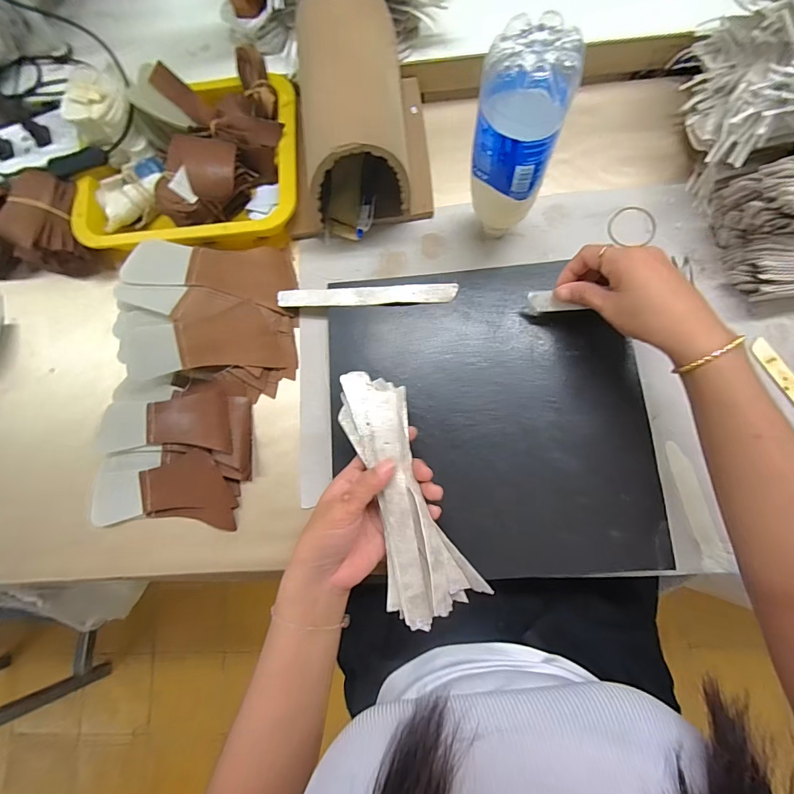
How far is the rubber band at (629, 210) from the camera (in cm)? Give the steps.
Opposite edges: (606, 226), (657, 226)
Physical span ≈ 5.5 cm
Apparent span = 657 − 606 = 51 px
Focal length ≈ 410 px
Depth = focal length × physical span / apparent span = 410 × 5.5 / 51 = 44.2 cm
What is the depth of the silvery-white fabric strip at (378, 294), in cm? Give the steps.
Opposite edges: (277, 299), (458, 292)
Physical span ≈ 19.3 cm
Apparent span = √((458 − 277)² + (299 − 292)²) = 181 px
Depth = focal length × physical span / apparent span = 410 × 19.3 / 181 = 43.7 cm
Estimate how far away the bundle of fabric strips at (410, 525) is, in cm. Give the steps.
Opposite edges: (341, 374), (447, 616)
Physical span ≈ 21.7 cm
Apparent span = √((447 − 341)² + (616 − 374)²) = 264 px
Depth = focal length × physical span / apparent span = 410 × 21.7 / 264 = 33.7 cm
